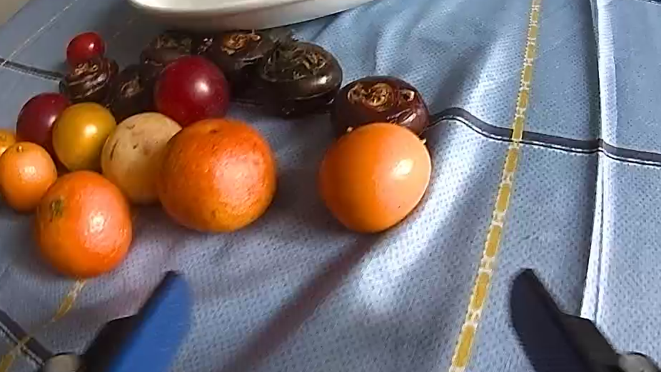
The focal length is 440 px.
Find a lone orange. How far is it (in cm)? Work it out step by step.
Location: (374, 177)
Edges: (333, 216), (416, 133)
Span in the image = √((416 − 333)² + (216 − 133)²) = 117 px
Real span ≈ 4.0 cm
Distance = focal length × real span / span in the image = 440 × 4.0 / 117 = 15.0 cm
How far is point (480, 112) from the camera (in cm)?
19.0
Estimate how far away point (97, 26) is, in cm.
33.6
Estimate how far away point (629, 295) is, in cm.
12.2
